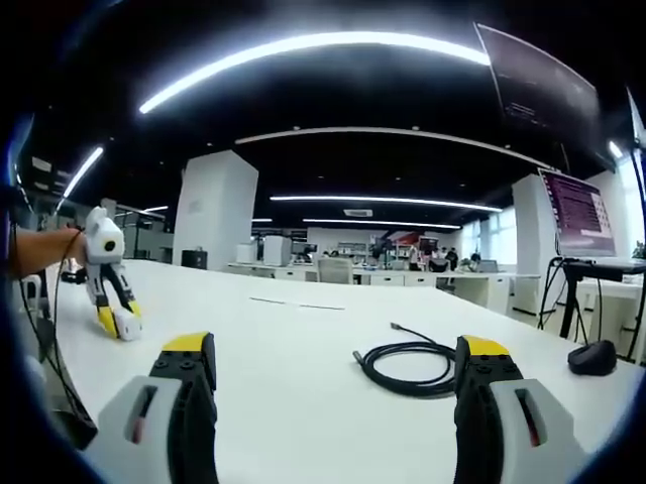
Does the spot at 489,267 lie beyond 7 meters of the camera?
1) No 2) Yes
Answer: 1)
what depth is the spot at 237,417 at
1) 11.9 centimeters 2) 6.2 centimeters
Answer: 1)
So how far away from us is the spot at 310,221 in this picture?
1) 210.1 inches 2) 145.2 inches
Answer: 1)
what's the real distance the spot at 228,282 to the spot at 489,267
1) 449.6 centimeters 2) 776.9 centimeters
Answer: 1)
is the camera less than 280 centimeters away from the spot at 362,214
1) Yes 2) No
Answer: 2)
